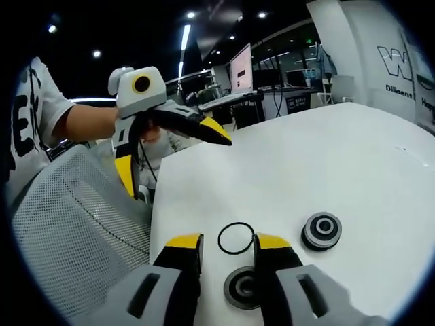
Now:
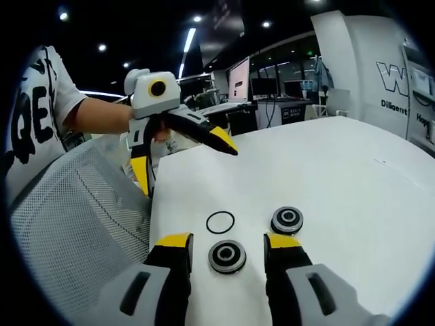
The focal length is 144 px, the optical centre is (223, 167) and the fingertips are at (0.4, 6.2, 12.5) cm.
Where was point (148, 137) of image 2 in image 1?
[134, 136]
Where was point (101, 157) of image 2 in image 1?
[89, 164]
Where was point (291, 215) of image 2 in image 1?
[328, 225]
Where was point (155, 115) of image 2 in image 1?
[141, 113]
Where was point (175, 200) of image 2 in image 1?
[177, 201]
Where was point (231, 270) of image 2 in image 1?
[251, 308]
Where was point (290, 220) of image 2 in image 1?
[327, 232]
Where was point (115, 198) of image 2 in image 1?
[109, 208]
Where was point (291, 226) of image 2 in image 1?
[328, 240]
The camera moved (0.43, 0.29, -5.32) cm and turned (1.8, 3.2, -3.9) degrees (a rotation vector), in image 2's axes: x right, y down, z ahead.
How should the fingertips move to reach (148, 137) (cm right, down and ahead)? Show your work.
In image 1: (134, 136)
Lens distortion: too large to triangulate
Depth by eye ≈ 17.8 cm
Right of the camera ≈ -10.5 cm
Down from the camera ≈ -4.1 cm
Offset = (right, down, depth) - fingertips = (-10.5, -4.1, 17.8) - (0.4, 6.2, 12.5) = (-10.9, -10.3, 5.3) cm
Between the fingers? no
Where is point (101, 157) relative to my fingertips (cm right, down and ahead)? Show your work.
In image 1: (89, 164)
Lens distortion: too large to triangulate
Depth by eye ≈ 19.5 cm
Right of the camera ≈ -22.6 cm
Down from the camera ≈ -1.9 cm
Offset = (right, down, depth) - fingertips = (-22.6, -1.9, 19.5) - (0.4, 6.2, 12.5) = (-23.0, -8.1, 7.0) cm
Between the fingers? no
